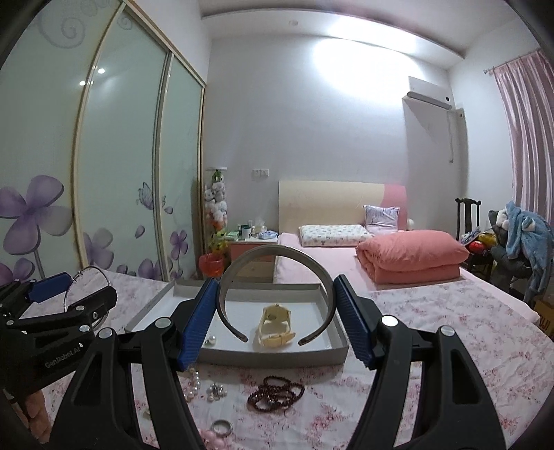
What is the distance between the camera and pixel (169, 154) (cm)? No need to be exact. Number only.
157
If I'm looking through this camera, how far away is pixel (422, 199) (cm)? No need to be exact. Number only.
216
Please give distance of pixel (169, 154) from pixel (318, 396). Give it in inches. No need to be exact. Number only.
73
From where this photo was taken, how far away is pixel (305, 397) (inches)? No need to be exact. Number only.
7
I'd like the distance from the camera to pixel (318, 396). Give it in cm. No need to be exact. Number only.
18
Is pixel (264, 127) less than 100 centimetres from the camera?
No
